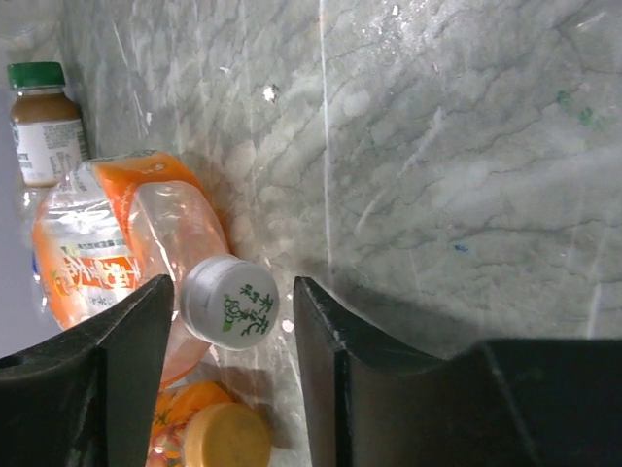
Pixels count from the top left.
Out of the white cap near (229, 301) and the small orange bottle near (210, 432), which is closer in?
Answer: white cap
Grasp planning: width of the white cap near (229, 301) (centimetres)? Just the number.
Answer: 3.4
